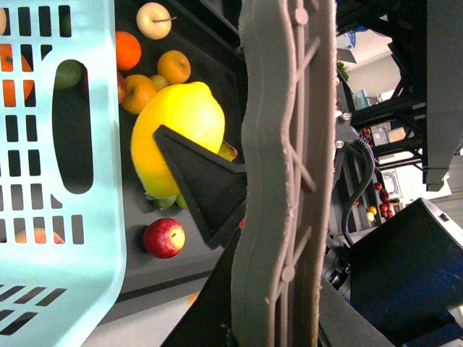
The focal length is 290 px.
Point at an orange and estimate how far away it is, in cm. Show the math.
Pixel: (174, 66)
Edges: (162, 55), (187, 79)
Apparent size = sqrt((187 - 162)**2 + (79 - 55)**2) = 35 px
True size ~ 8.0 cm
Distance from the camera = focal length * true size / apparent size = 290 * 8.0 / 35 = 66.3 cm
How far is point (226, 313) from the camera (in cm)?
6.5
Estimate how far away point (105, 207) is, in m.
0.220
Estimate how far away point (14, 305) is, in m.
0.201
